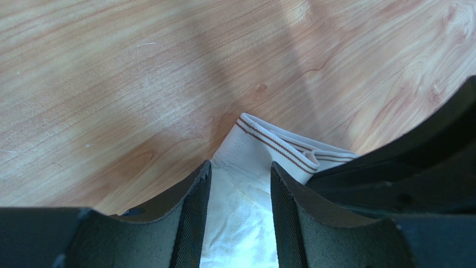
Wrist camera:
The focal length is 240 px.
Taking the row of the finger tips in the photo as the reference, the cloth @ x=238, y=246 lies below it.
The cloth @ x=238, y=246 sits 6.7 cm from the gripper's fingertips.
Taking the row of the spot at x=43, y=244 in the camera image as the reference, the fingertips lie above it.
